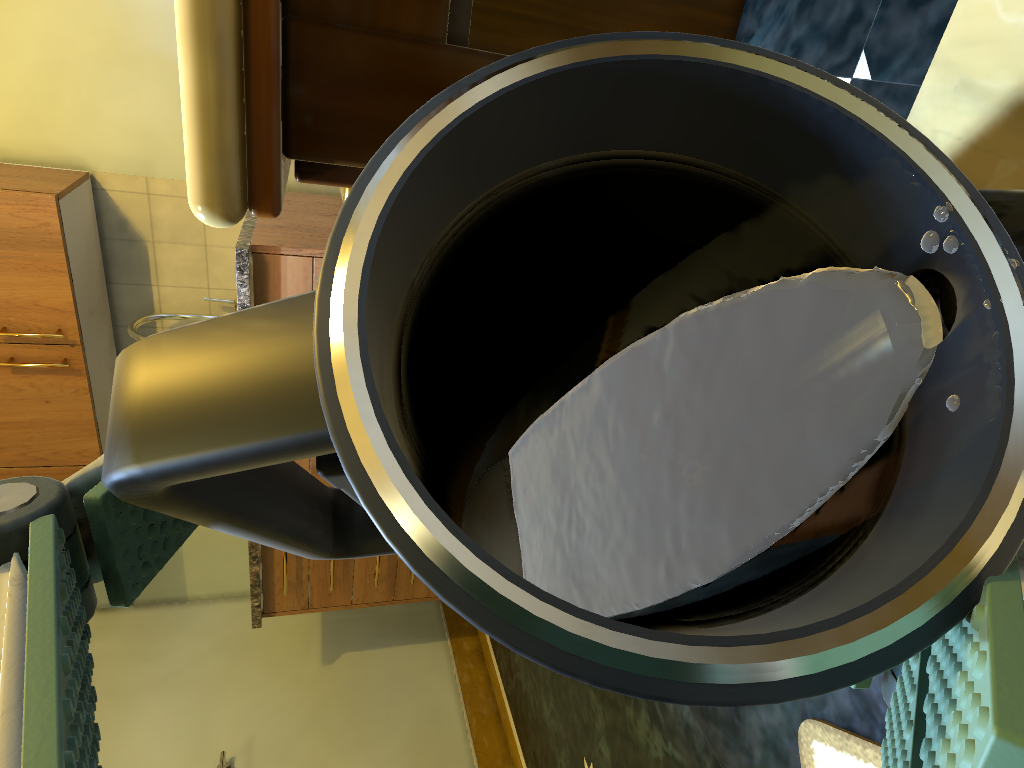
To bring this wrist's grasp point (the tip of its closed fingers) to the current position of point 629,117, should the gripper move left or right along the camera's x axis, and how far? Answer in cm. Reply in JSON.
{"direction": "right", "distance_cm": 2.3}

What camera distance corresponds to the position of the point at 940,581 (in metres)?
0.072

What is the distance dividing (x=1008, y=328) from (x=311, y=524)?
17.7cm

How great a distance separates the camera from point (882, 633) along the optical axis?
0.070 m

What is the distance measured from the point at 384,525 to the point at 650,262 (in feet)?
0.353

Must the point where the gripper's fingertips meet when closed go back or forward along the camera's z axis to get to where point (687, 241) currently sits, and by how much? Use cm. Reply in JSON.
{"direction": "back", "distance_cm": 3.1}

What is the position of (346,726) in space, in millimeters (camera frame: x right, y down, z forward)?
(-625, 1294, 2336)

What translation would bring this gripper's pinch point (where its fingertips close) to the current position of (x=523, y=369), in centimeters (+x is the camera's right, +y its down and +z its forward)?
(0.6, -1.8, 4.4)

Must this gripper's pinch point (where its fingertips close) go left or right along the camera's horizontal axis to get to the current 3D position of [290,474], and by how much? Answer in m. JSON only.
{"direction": "left", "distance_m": 0.062}

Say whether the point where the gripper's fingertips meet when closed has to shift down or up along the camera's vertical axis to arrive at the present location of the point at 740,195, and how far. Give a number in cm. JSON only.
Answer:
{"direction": "up", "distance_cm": 5.1}

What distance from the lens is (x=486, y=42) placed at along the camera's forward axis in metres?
1.031

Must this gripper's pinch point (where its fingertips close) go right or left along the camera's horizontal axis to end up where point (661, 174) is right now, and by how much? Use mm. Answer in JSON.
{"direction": "right", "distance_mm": 32}

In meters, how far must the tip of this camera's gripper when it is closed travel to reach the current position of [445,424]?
0.023

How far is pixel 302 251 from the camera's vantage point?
1537mm

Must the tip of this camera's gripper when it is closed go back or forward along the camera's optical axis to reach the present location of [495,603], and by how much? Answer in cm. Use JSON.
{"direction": "back", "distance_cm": 10.4}

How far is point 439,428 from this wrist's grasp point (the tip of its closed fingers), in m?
0.020

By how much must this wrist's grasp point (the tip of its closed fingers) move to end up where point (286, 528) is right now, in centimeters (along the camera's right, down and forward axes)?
(-6.0, 2.6, -0.7)

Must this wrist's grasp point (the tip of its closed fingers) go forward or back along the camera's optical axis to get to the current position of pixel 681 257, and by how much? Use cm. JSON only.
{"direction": "back", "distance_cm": 2.5}

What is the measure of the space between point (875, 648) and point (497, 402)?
0.175 meters

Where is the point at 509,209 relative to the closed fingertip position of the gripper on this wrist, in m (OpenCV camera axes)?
(0.001, -0.049, -0.048)
